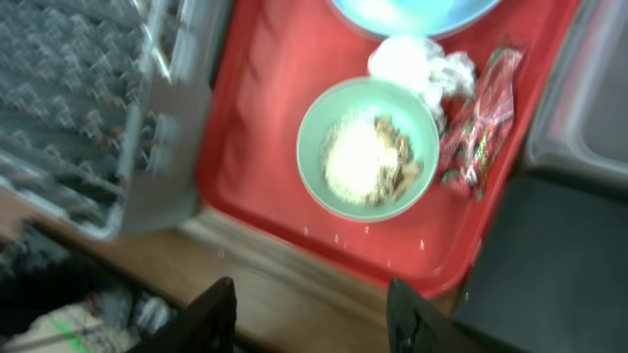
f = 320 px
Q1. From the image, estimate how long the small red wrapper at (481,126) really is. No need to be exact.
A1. Approximately 5in.

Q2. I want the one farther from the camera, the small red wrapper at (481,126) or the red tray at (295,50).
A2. The red tray.

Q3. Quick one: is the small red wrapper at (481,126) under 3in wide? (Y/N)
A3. Y.

